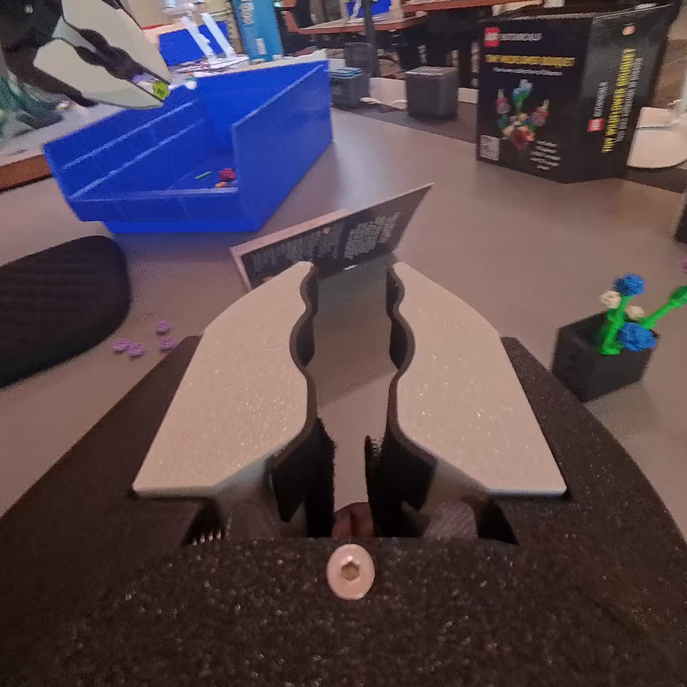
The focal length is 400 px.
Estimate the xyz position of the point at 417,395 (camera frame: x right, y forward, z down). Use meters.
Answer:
(0.015, 0.081, 0.009)

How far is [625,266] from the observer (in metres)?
0.263

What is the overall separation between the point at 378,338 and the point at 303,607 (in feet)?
0.698

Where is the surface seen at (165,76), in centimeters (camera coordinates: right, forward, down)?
(-13.2, 28.0, -20.0)

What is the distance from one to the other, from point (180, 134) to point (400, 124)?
0.313 meters

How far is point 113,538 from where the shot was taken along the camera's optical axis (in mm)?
62

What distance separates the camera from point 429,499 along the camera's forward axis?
75 mm

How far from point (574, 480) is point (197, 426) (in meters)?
0.065

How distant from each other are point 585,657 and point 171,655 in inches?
1.75

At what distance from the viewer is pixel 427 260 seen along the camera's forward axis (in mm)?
308

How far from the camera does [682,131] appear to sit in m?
0.384

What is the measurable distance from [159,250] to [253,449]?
38.4 cm

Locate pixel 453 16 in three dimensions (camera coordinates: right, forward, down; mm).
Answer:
(543, 1770, -1619)

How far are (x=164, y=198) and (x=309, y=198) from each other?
0.145m

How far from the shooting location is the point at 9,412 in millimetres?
274

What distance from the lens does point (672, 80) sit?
2.466 m

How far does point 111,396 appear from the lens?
26.8cm

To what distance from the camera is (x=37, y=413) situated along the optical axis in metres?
0.269
